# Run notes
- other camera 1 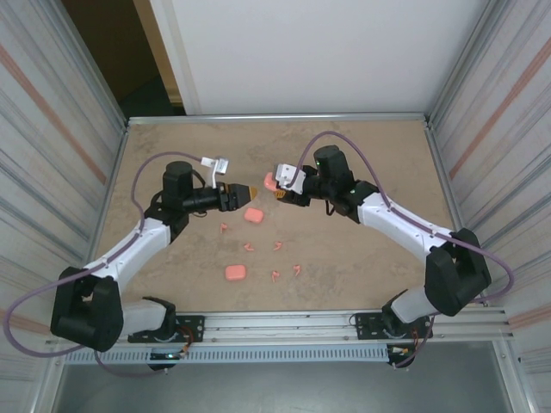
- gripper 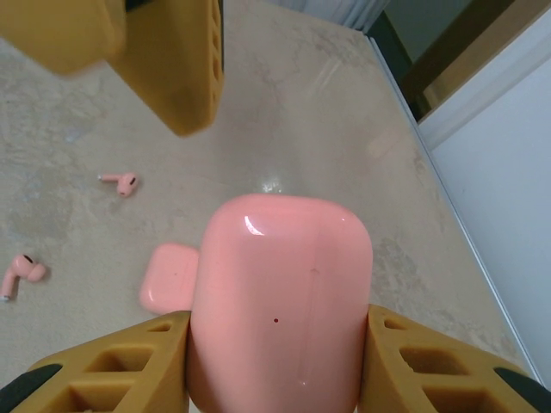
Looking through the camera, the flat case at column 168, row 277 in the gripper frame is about eleven inches away.
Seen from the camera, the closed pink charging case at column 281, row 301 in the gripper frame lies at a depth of three inches.
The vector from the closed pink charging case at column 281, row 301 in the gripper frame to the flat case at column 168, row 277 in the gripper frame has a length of eight inches.
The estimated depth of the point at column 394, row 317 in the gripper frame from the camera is three inches.
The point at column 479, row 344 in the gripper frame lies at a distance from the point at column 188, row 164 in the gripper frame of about sixteen inches.
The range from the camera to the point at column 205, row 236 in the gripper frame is three inches.
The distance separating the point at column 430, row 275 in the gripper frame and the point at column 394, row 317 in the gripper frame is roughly fifteen inches.
